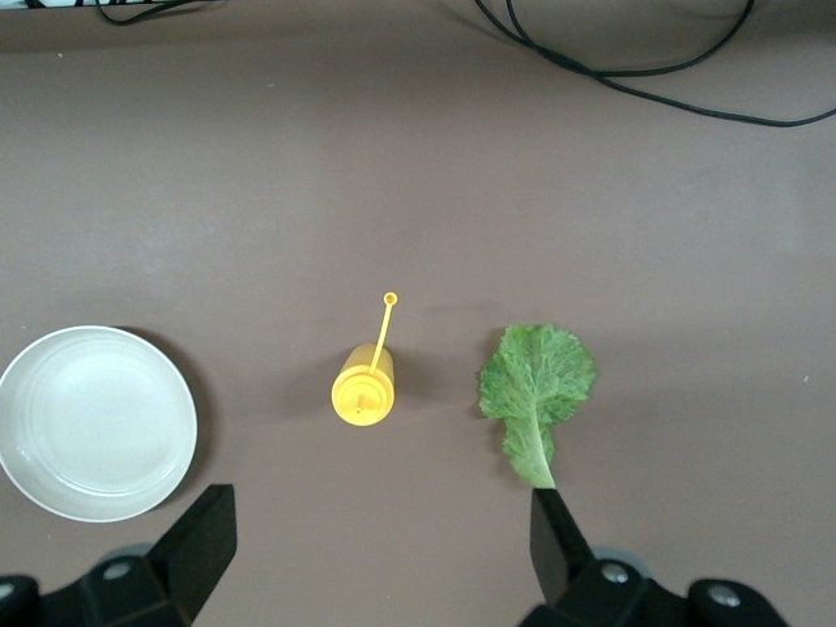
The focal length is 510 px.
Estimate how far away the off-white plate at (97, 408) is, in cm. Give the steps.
Actual size ≈ 19.7 cm
Edge pixels: (98, 327), (98, 521)
Size in the image = 521 - 327 = 194 px
Distance = focal length * actual size / size in the image = 510 * 19.7 / 194 = 51.8 cm
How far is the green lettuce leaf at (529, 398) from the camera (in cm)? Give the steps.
Actual size ≈ 14.0 cm
Edge pixels: (508, 455), (556, 328)
Size in the image = sqrt((556 - 508)^2 + (455 - 328)^2) = 136 px
Distance = focal length * actual size / size in the image = 510 * 14.0 / 136 = 52.5 cm
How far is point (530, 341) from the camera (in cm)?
52.2
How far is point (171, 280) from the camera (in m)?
0.511
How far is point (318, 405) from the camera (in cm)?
52.7
